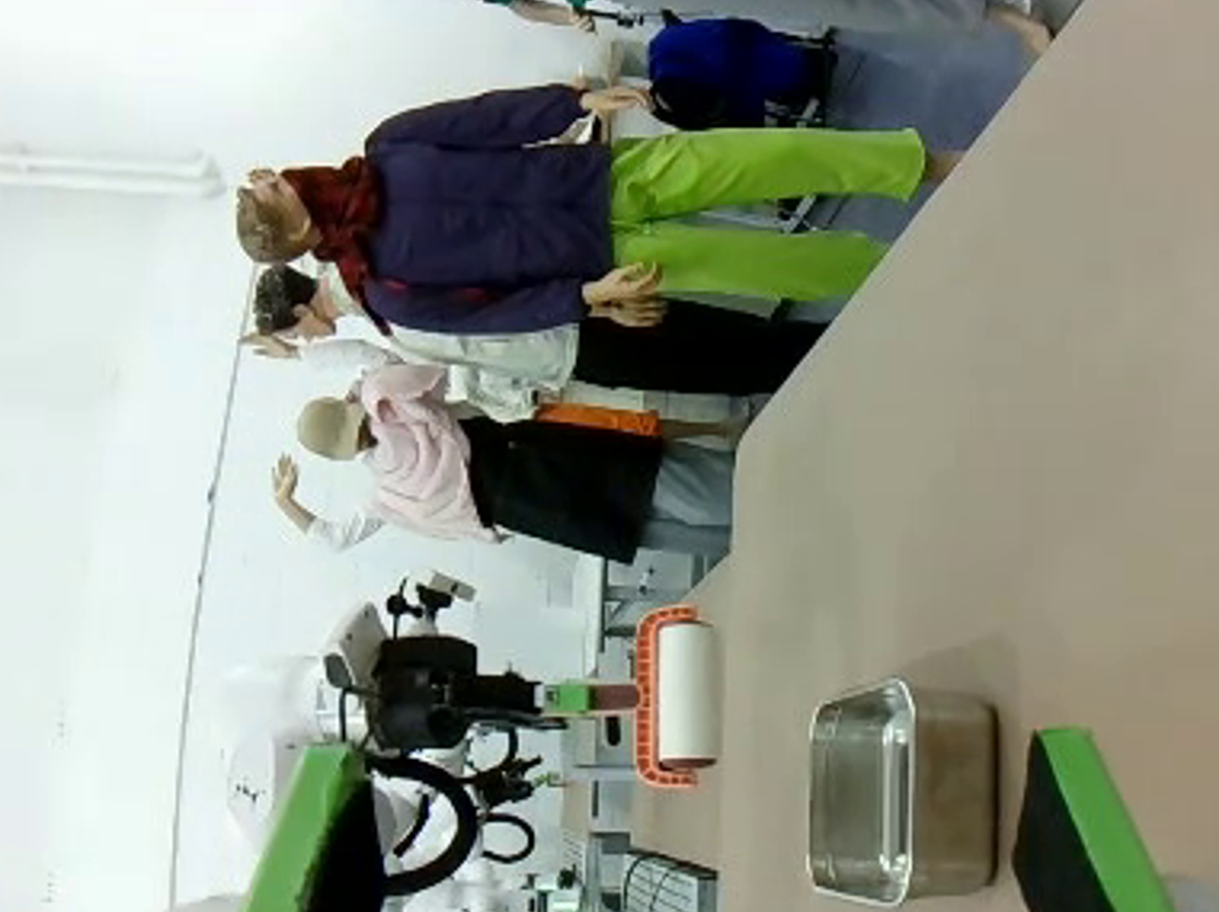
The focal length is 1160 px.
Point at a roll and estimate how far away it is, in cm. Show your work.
Location: (689, 648)
Edge pixels: (689, 622), (689, 766)
Size in pixels = 766 - 622 = 144 px
Physical size ≈ 10.4 cm
Distance = focal length · physical size / size in pixels = 1160 · 10.4 / 144 = 83.8 cm
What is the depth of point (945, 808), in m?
0.589
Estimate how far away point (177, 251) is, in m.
4.868
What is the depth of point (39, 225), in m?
4.686
